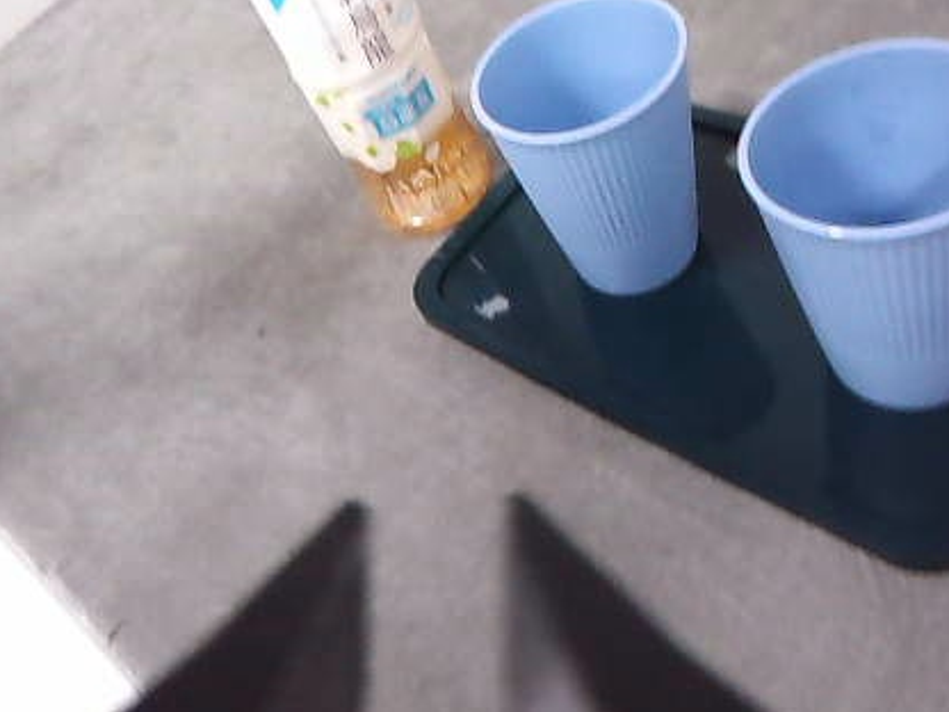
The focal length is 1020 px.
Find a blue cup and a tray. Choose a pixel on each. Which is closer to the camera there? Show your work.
Blue cup: at (886, 156), depth ≈ 35.4 cm
Tray: at (703, 366), depth ≈ 40.5 cm
Depths: 35.4 < 40.5
Closer to the camera: blue cup
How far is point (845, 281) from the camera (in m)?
0.310
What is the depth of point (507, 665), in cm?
36.3
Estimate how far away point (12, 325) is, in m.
0.600
